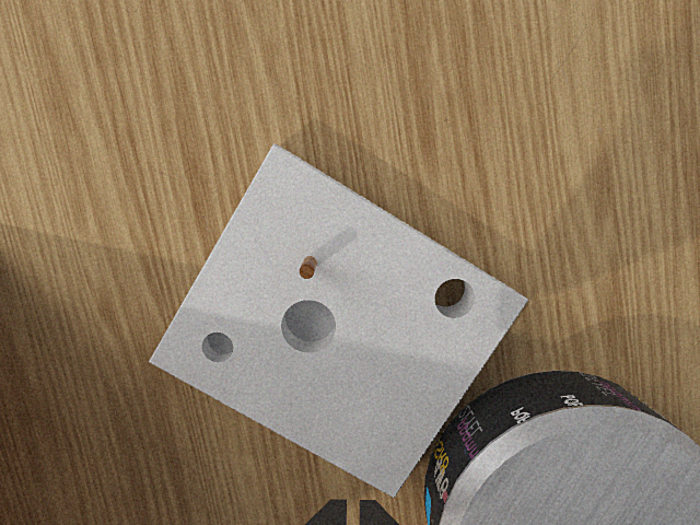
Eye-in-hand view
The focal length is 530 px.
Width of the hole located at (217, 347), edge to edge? 9 millimetres.
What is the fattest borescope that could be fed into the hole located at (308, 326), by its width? 16 millimetres.
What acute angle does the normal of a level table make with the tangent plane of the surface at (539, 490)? 90 deg.
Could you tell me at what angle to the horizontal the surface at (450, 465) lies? 90 deg.
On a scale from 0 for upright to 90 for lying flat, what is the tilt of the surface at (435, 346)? 90 deg.
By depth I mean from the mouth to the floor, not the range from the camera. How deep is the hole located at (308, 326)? 11 millimetres.
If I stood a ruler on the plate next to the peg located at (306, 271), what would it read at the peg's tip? 14 millimetres.
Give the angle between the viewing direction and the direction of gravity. 10 deg.
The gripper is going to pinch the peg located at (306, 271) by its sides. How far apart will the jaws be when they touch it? 4 millimetres.
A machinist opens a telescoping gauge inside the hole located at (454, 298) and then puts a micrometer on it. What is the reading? 12 millimetres.
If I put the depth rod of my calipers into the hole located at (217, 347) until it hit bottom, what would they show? 7 millimetres.
